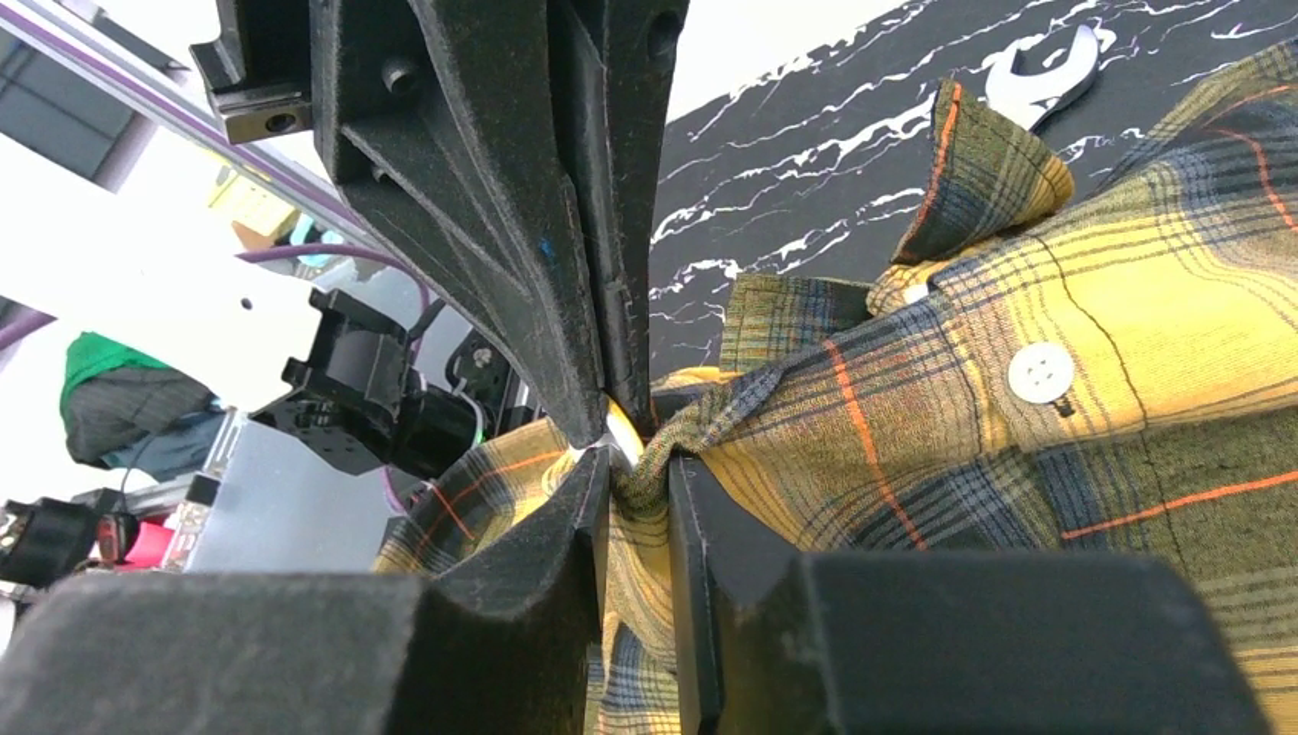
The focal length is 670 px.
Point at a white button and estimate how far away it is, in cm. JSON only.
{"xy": [1043, 368], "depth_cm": 13.9}
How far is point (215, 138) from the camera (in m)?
0.603
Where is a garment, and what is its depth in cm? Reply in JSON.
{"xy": [862, 429], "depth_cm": 14.6}
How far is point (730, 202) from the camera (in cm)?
42.0
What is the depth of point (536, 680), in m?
0.070
